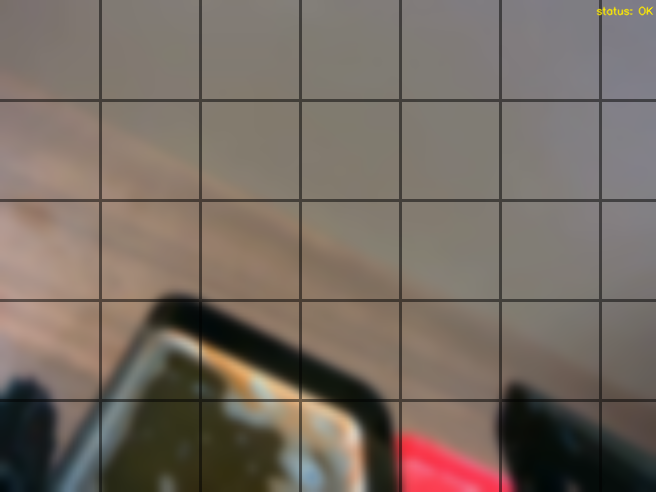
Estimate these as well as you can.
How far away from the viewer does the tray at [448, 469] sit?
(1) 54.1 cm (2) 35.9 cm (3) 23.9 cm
2
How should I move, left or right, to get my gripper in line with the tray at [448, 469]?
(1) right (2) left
1
